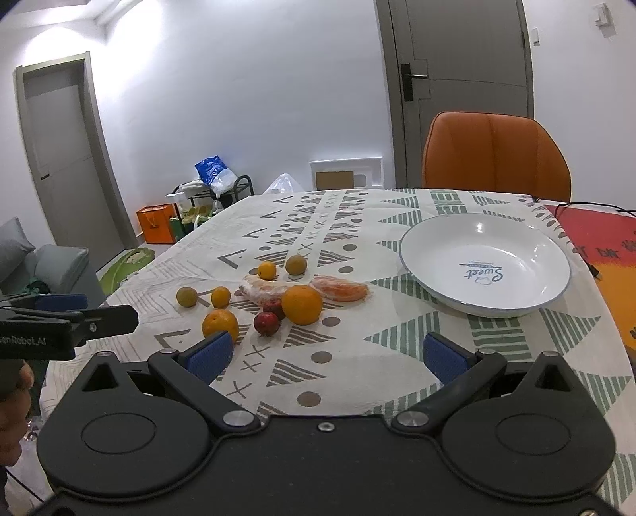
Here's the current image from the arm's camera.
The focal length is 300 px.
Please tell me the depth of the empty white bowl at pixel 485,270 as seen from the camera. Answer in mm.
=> 317mm
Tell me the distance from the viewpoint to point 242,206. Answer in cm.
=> 65.4cm
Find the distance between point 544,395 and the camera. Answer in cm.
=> 5.4cm
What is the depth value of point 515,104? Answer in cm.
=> 127.2cm
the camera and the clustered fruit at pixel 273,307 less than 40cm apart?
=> yes
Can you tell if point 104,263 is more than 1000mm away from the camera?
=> yes
